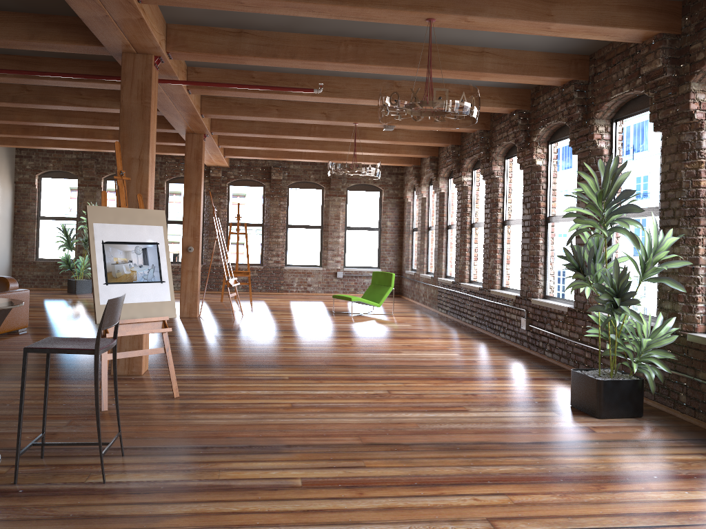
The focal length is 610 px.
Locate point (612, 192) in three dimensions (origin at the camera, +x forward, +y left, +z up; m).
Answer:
(4.84, -2.06, 0.35)

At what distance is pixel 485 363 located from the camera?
6.96 meters

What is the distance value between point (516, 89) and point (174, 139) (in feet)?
21.7

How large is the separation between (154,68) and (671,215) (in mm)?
4902

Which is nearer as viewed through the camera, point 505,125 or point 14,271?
point 505,125

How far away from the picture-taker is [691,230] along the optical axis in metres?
4.93

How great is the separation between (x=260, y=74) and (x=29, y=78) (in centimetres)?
265

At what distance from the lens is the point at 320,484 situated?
10.9 feet

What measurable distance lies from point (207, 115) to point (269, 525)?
7.02 meters

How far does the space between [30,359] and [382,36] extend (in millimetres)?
4954

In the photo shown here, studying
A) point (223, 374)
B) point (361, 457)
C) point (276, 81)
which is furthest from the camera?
point (276, 81)

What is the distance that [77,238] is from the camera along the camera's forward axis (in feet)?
48.0

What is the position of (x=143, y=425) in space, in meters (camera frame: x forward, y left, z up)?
(4.29, 1.48, -1.33)

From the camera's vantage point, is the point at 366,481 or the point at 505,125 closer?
the point at 366,481

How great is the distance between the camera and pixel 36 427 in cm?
417

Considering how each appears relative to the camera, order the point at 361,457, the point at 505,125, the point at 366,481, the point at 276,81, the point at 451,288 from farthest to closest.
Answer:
the point at 451,288 → the point at 505,125 → the point at 276,81 → the point at 361,457 → the point at 366,481

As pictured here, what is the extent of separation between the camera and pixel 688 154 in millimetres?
4972

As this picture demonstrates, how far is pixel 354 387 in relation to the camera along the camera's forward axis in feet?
18.4

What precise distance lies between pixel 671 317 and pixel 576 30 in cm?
244

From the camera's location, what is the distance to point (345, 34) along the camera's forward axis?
19.9ft

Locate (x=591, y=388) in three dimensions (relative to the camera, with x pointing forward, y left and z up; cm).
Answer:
(488, -191, -121)

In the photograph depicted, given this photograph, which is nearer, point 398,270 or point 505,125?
point 505,125

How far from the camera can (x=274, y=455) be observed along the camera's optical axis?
12.4 feet
